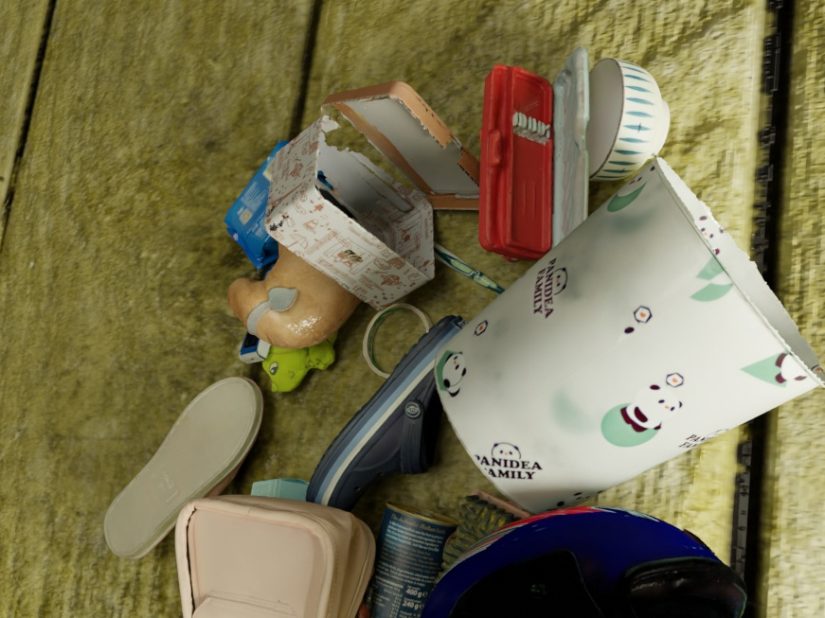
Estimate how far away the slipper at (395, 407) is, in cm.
89.2
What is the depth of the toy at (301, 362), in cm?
101.8
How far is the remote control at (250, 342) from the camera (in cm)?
104.2
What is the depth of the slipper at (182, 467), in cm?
104.9
